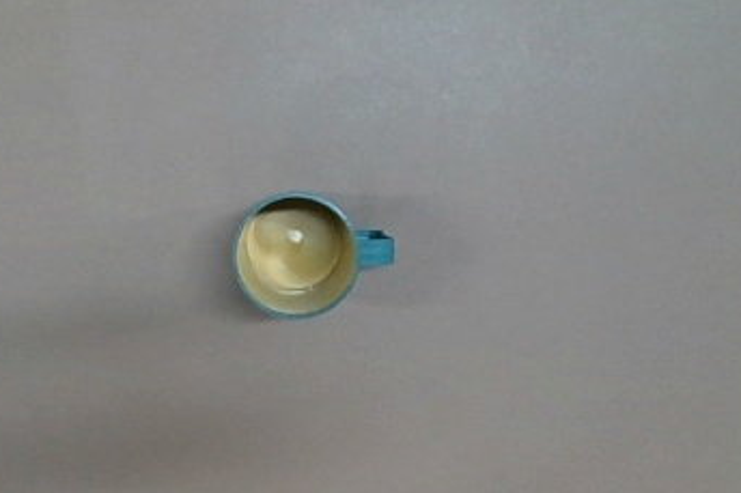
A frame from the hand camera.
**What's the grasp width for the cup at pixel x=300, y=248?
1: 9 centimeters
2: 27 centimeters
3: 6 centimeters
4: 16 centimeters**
1

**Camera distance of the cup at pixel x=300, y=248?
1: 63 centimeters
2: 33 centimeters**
1

